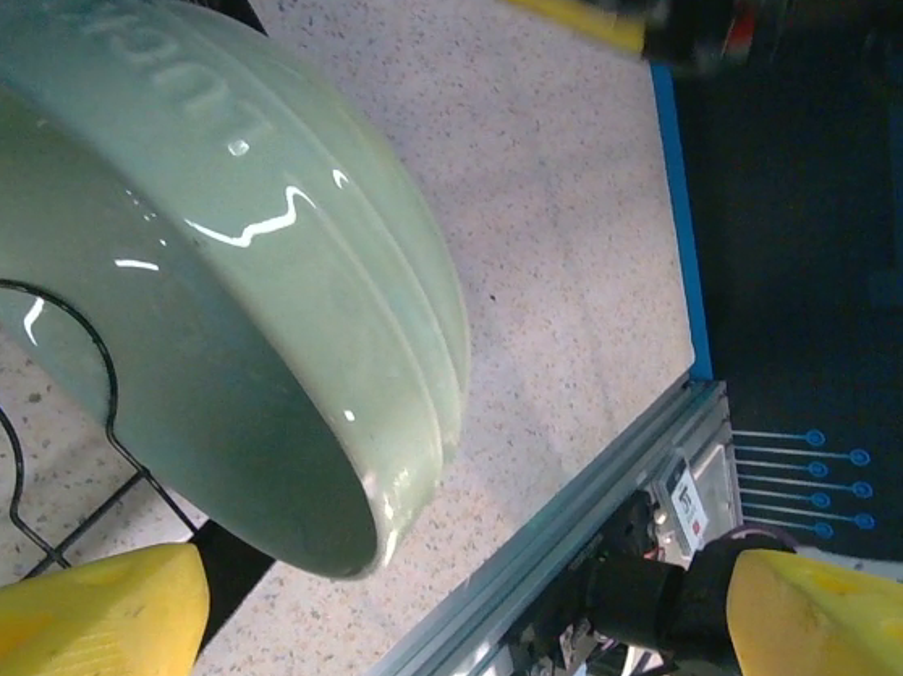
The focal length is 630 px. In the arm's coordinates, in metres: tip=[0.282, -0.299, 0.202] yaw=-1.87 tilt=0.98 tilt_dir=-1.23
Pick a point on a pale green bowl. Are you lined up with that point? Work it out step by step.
Pale green bowl: pixel (232, 287)
Where the gripper would land, going straight down: (50, 465)
Offset right in the image ≈ -0.024 m (as if seen from straight overhead; perspective puts the point's pixel right of the landing spot)
Offset up in the image ≈ 0.044 m
Image right, in the arm's axes = (cos(yaw), sin(yaw)) = (cos(-1.87), sin(-1.87)) = (-0.295, -0.956)
Image up, in the arm's axes = (-sin(yaw), cos(yaw)) = (0.956, -0.295)
Move = offset right * image right + offset up * image up = -0.024 * (-0.295, -0.956) + 0.044 * (0.956, -0.295) = (0.049, 0.010) m
Goal = tip + move = (0.282, -0.299) + (0.049, 0.010) = (0.331, -0.289) m
Length of the move = sqrt(0.049^2 + 0.010^2) = 0.050 m
Lined up (within 0.02 m)? 0.050 >= 0.02, so no
